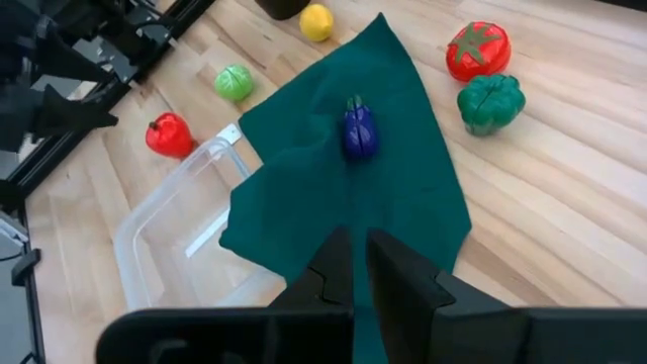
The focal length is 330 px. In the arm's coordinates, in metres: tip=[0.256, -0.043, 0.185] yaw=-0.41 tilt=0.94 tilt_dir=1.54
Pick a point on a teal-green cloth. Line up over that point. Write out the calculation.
Teal-green cloth: at (313, 191)
Where the gripper would land: (441, 311)
Gap right in the image ≈ -0.082 m
Gap up in the image ≈ 0.095 m
Image right, in the arm's axes = (cos(yaw), sin(yaw)) = (cos(-0.41), sin(-0.41)) = (0.917, -0.399)
Image up, in the arm's axes = (-sin(yaw), cos(yaw)) = (0.399, 0.917)
Move = gap right * image right + gap up * image up = -0.082 * (0.917, -0.399) + 0.095 * (0.399, 0.917) = (-0.037, 0.120) m
Goal = tip + move = (0.256, -0.043) + (-0.037, 0.120) = (0.219, 0.077) m
Distance to move = sqrt((-0.037)^2 + 0.120^2) = 0.126 m
Lined up to begin with (within 0.02 m)? 0.126 >= 0.02, so no
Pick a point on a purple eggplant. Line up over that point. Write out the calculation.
Purple eggplant: at (360, 132)
Where the gripper would land: (441, 311)
Gap right in the image ≈ -0.044 m
Gap up in the image ≈ 0.162 m
Image right, in the arm's axes = (cos(yaw), sin(yaw)) = (cos(-0.41), sin(-0.41)) = (0.917, -0.399)
Image up, in the arm's axes = (-sin(yaw), cos(yaw)) = (0.399, 0.917)
Move = gap right * image right + gap up * image up = -0.044 * (0.917, -0.399) + 0.162 * (0.399, 0.917) = (0.024, 0.166) m
Goal = tip + move = (0.256, -0.043) + (0.024, 0.166) = (0.280, 0.123) m
Distance to move = sqrt(0.024^2 + 0.166^2) = 0.168 m
Lined up to begin with (within 0.02 m)? 0.168 >= 0.02, so no
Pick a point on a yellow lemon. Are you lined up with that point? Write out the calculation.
Yellow lemon: at (315, 20)
Where the gripper would land: (441, 311)
Gap right in the image ≈ -0.090 m
Gap up in the image ≈ 0.348 m
Image right, in the arm's axes = (cos(yaw), sin(yaw)) = (cos(-0.41), sin(-0.41)) = (0.917, -0.399)
Image up, in the arm's axes = (-sin(yaw), cos(yaw)) = (0.399, 0.917)
Move = gap right * image right + gap up * image up = -0.090 * (0.917, -0.399) + 0.348 * (0.399, 0.917) = (0.056, 0.355) m
Goal = tip + move = (0.256, -0.043) + (0.056, 0.355) = (0.312, 0.312) m
Distance to move = sqrt(0.056^2 + 0.355^2) = 0.359 m
Lined up (within 0.02 m)? 0.359 >= 0.02, so no
